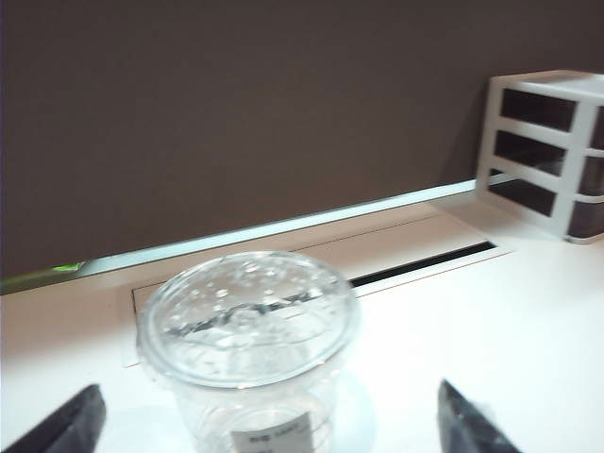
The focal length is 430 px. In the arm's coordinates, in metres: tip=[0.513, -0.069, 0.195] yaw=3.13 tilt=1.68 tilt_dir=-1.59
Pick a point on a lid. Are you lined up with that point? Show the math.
Lid: at (250, 318)
Where the gripper would land if lowered straight down: below the picture
Offset right in the picture ≈ -0.019 m
Offset up in the picture ≈ 0.079 m
Picture right, in the arm's axes = (cos(yaw), sin(yaw)) = (cos(3.13), sin(3.13)) = (-1.000, 0.012)
Picture up, in the arm's axes = (-sin(yaw), cos(yaw)) = (-0.012, -1.000)
Move = offset right * picture right + offset up * picture up = -0.019 * (-1.000, 0.012) + 0.079 * (-0.012, -1.000) = (0.018, -0.079) m
Target = tip + move = (0.513, -0.069) + (0.018, -0.079) = (0.531, -0.148) m
Distance to move = sqrt(0.018^2 + (-0.079)^2) = 0.081 m
Lined up (within 0.02 m)? 0.081 >= 0.02, so no
